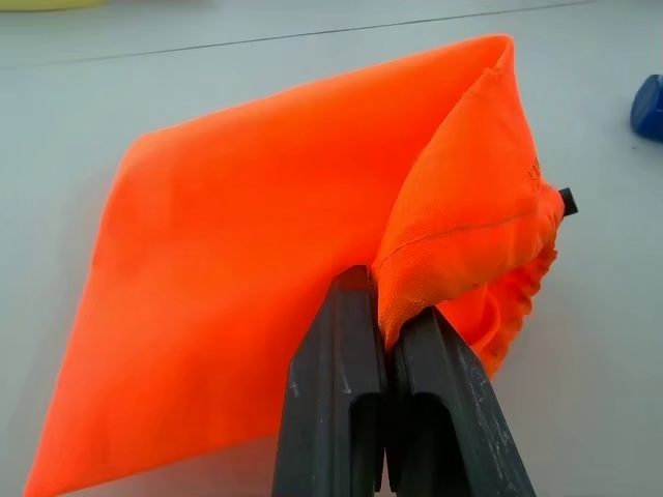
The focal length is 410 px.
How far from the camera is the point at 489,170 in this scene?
84mm

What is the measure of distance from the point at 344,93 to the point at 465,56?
0.119ft

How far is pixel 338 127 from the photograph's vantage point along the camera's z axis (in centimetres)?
12.1

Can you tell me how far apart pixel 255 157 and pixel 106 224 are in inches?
2.37

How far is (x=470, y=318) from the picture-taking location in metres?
0.10

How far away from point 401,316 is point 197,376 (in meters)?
0.05

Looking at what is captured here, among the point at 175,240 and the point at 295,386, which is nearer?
the point at 295,386

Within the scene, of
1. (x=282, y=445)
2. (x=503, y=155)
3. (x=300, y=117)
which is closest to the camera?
(x=282, y=445)

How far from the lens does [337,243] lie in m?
0.10

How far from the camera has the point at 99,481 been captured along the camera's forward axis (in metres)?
0.09

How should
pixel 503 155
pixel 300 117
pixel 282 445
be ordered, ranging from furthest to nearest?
pixel 300 117, pixel 503 155, pixel 282 445

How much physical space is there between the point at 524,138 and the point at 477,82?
0.70 inches

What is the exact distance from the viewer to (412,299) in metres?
0.07

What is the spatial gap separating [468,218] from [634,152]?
22.5cm

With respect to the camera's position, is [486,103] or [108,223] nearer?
[486,103]

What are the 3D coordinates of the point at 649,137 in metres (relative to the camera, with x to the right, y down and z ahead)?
(0.195, -0.069, 0.246)

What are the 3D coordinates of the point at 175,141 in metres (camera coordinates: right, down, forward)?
(-0.054, -0.038, 0.142)

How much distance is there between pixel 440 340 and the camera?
0.217 ft

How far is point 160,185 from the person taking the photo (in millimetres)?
136

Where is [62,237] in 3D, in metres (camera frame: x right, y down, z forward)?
(-0.101, -0.004, 0.154)

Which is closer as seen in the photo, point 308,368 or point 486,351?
point 308,368

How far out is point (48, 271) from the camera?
0.14 m
